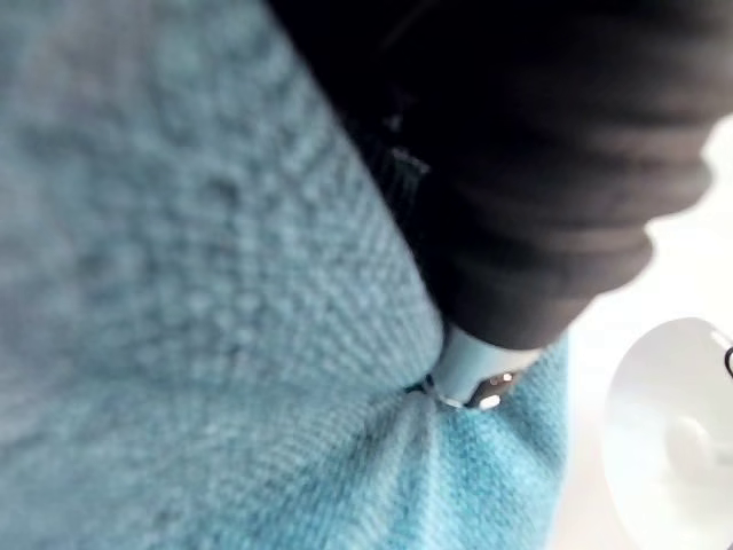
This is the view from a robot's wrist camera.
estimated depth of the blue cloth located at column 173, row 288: 0.04 metres.
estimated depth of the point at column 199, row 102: 0.04 metres.
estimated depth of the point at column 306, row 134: 0.05 metres.
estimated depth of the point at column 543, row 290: 0.06 metres.
